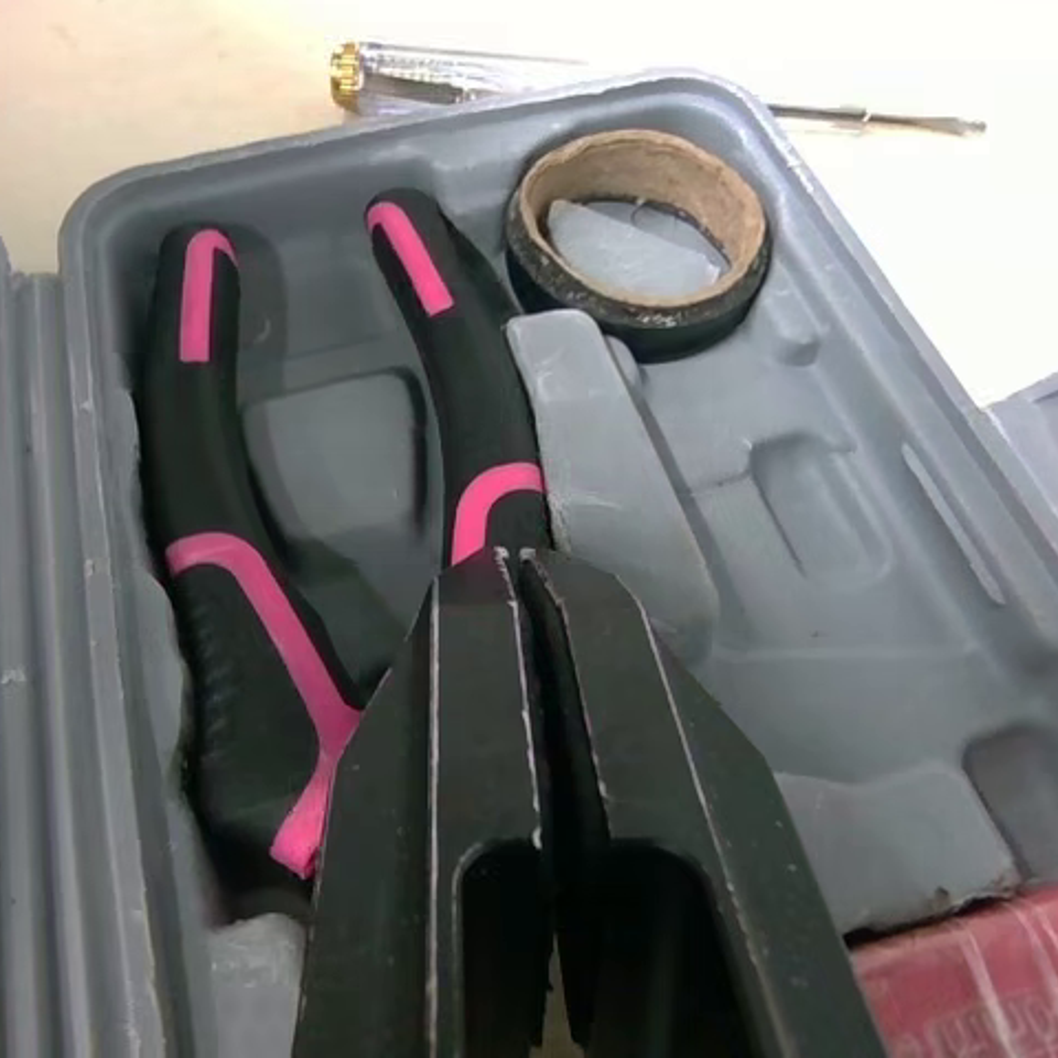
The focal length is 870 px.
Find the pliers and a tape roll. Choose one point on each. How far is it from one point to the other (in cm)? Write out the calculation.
Pliers: pixel (276, 699), depth ~ 9.4 cm
Tape roll: pixel (642, 166), depth ~ 13.9 cm
Gap in the image plane ~ 9.3 cm
Depth gap = 13.9 - 9.4 = 4.5 cm
Distance = sqrt(gap in the image plane**2 + depth gap**2) = sqrt(9.3**2 + 4.5**2) = 10.3 cm
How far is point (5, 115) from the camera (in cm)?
16.3
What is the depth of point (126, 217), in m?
0.126
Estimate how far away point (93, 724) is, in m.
0.091
